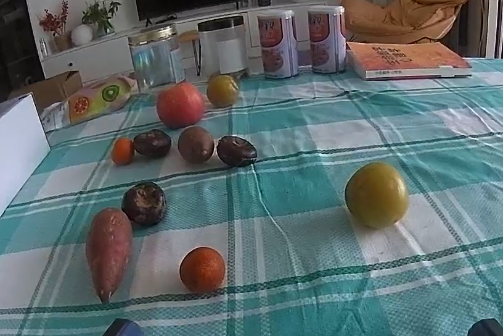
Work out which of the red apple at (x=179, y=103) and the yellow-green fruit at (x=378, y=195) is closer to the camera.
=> Closer: the yellow-green fruit
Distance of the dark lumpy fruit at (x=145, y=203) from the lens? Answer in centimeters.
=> The depth is 31.4 centimeters.
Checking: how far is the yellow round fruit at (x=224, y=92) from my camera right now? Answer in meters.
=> Its depth is about 0.525 meters.
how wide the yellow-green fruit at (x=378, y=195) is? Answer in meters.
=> I'd put it at 0.048 meters.
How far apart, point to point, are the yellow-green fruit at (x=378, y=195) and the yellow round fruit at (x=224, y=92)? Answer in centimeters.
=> Roughly 33.9 centimeters in a straight line.
